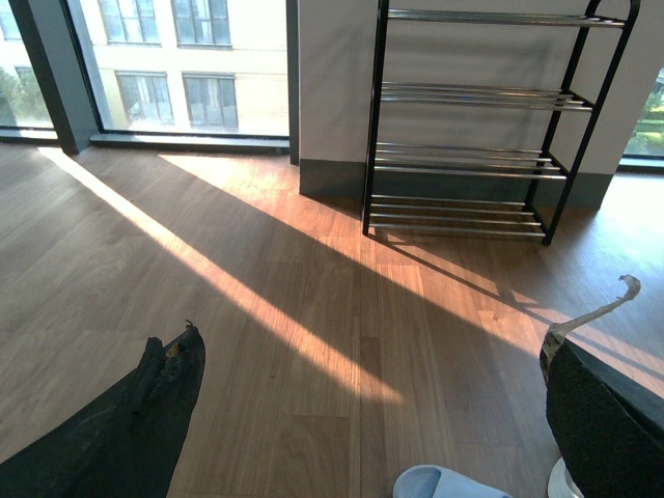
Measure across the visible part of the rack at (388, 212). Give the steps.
Physical size ≈ 51.9 cm
Opposite edges: (371, 109), (596, 122)
Size in the image = sqrt((596 - 371)^2 + (122 - 109)^2) = 225 px
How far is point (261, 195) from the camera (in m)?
1.268
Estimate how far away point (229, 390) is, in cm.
68.4
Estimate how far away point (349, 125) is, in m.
1.186
